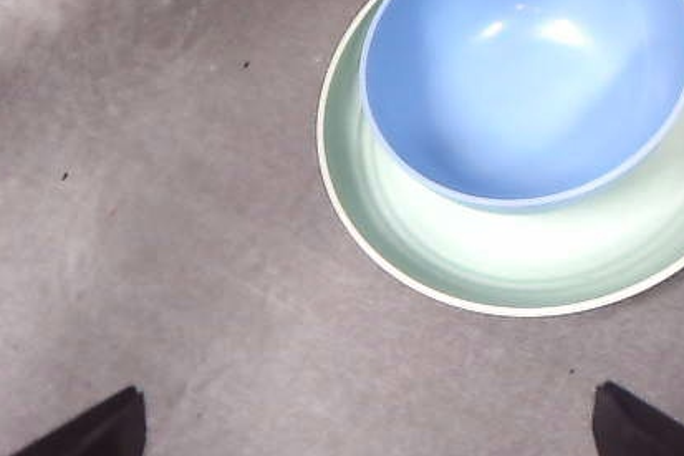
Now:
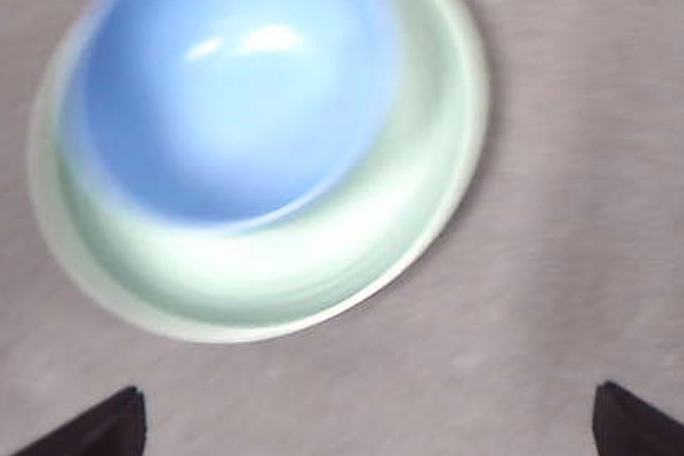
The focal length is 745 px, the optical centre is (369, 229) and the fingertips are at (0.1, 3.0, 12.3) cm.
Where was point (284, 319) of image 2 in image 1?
[521, 302]
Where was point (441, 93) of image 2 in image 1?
out of view
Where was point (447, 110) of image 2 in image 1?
out of view
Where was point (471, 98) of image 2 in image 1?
out of view
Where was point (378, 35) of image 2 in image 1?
out of view
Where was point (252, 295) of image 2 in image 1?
[491, 273]
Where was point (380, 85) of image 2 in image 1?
[670, 96]
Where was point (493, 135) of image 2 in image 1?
out of view
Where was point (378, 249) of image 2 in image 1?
[630, 259]
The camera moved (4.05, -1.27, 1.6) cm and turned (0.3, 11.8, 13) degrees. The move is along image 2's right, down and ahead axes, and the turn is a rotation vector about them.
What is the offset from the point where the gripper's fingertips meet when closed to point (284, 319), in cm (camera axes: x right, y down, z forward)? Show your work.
Same point in image 1: (521, 302)
Lens distortion: small
Without the rotation = (521, 302) rotated by (-0.3, -11.8, -13) degrees = (379, 286)
Shift in x = 379 - 284 = 95 px
Pixels from centre = 379 - 369 = 10 px
Depth = (focal length * move right - pixels from centre * move ahead) / shift = (745 * 4.05 - 10 * 1.6) / 95 = (3017.25 - 16) / 95 = 3001.25 / 95 = 31.6 cm
Right of the camera = (x - centre x) * depth / focal length = (284 - 369) * 31.6 / 745 = -3.6 cm
Down from the camera = (y - centre y) * depth / focal length = (319 - 229) * 31.6 / 745 = 3.8 cm
Offset = (right, down, depth) - fingertips = (-3.6, 3.8, 31.6) - (0.1, 3.0, 12.3) = (-3.7, 0.8, 19.3) cm
Would closing now pinch that exact spot? no
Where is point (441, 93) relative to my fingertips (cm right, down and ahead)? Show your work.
Same point in image 1: out of view, so can't triangulate
Estimated depth ~ 33.6 cm
Right of the camera = (x - centre x) * depth / focal length = (441 - 369) * 33.6 / 745 = 3.2 cm
Down from the camera = (y - centre y) * depth / focal length = (93 - 229) * 33.6 / 745 = -6.1 cm
Offset = (right, down, depth) - fingertips = (3.2, -6.1, 33.6) - (0.1, 3.0, 12.3) = (3.1, -9.1, 21.3) cm
Would closing now pinch that exact spot? no
